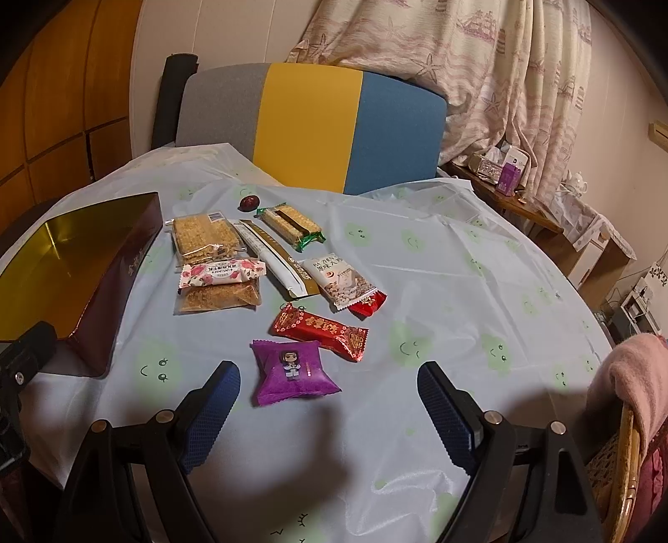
quick q: the spot at pixel (x=465, y=485) farther from cam than the spot at pixel (x=419, y=254)?
(1) Yes (2) No
=> (2) No
From the camera's point of view, is the spot at pixel (x=117, y=254) more than 30 cm away?
(1) Yes (2) No
=> (2) No
Looking at this photo, would you say the spot at pixel (x=333, y=428) is nearer to the camera than the spot at pixel (x=162, y=116)?
(1) Yes (2) No
=> (1) Yes
The spot at pixel (x=165, y=427) or the spot at pixel (x=424, y=482), which one's closer?
(1) the spot at pixel (x=165, y=427) (2) the spot at pixel (x=424, y=482)
=> (1) the spot at pixel (x=165, y=427)
If you measured straight from the spot at pixel (x=465, y=485) to the spot at pixel (x=424, y=482) with a ruler, what would you get?
(1) 1.3 cm (2) 4.0 cm (3) 2.3 cm (4) 7.2 cm
=> (2) 4.0 cm
Calculate the distance from the spot at pixel (x=165, y=427) to the spot at pixel (x=419, y=254).
(1) 11.6 cm (2) 6.3 cm (3) 39.1 cm (4) 21.3 cm
=> (3) 39.1 cm
